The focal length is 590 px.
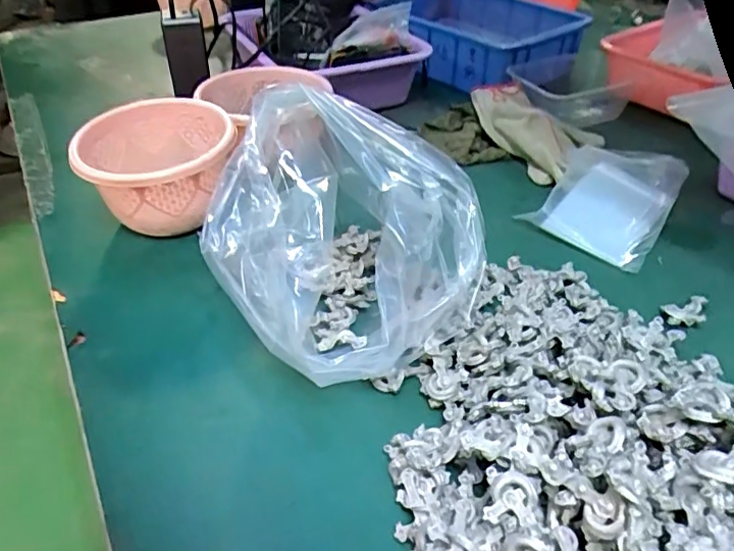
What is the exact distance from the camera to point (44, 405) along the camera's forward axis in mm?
1283

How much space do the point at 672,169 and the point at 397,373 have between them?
39.1 cm

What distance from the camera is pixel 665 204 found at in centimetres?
57.6

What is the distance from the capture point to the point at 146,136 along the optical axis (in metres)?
0.606

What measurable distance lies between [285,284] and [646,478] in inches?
9.75

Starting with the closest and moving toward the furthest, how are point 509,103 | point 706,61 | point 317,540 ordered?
point 317,540
point 509,103
point 706,61

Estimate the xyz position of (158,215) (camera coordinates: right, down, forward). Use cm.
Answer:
(-19.6, -5.6, 54.5)

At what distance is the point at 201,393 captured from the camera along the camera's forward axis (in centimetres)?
42.3

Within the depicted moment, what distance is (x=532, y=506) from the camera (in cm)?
30.1

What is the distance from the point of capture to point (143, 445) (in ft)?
1.259

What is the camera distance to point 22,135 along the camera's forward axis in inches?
31.56

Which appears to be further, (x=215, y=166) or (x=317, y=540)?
(x=215, y=166)

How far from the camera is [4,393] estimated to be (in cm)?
140.7

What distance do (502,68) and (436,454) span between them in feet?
1.855

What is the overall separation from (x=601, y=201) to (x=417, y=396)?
295 millimetres

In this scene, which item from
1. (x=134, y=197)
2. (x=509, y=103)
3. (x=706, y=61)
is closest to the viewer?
(x=134, y=197)

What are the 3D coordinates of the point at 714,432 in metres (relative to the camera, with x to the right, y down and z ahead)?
(0.172, 0.078, 0.296)

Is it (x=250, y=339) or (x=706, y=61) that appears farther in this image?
(x=706, y=61)

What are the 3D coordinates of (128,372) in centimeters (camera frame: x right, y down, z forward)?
(-17.7, 7.2, 43.0)

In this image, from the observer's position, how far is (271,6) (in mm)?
768

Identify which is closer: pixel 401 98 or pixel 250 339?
pixel 250 339

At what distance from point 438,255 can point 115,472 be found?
249 millimetres

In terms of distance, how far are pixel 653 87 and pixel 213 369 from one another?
2.151ft
